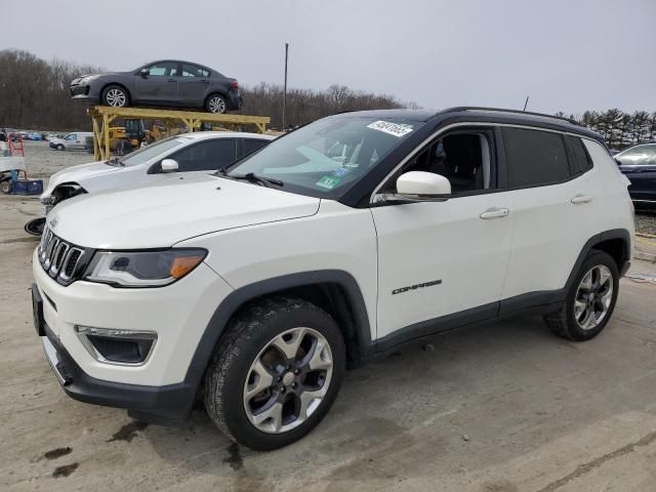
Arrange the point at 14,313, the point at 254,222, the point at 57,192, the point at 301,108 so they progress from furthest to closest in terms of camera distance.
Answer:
1. the point at 301,108
2. the point at 57,192
3. the point at 14,313
4. the point at 254,222

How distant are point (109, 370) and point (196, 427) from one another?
79cm

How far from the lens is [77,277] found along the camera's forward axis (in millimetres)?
2205

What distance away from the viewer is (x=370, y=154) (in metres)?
2.98

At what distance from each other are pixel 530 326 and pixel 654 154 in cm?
880

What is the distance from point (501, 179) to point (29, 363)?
3.43 m

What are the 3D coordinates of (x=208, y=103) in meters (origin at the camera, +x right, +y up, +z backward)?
(-3.21, 3.84, -13.55)

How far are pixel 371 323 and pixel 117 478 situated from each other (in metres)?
1.44

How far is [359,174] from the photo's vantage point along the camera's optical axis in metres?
2.81

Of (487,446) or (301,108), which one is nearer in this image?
(487,446)

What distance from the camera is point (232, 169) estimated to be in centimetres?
359

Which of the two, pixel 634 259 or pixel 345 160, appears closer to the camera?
pixel 345 160

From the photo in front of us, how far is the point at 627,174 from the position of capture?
11.0m

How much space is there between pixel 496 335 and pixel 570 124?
1834 mm

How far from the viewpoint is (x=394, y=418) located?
9.72 feet

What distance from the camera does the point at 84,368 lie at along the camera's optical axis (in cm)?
219

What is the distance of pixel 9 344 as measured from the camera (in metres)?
3.71

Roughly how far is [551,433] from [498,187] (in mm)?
1533

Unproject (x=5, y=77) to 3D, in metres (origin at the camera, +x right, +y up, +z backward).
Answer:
(-50.54, 26.43, -79.12)

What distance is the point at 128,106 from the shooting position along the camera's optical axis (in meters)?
12.9

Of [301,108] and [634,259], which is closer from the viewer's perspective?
[634,259]

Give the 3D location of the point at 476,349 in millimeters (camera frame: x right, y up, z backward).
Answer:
(1182, -822, -4027)

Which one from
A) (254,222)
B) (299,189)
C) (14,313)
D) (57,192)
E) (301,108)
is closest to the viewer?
(254,222)
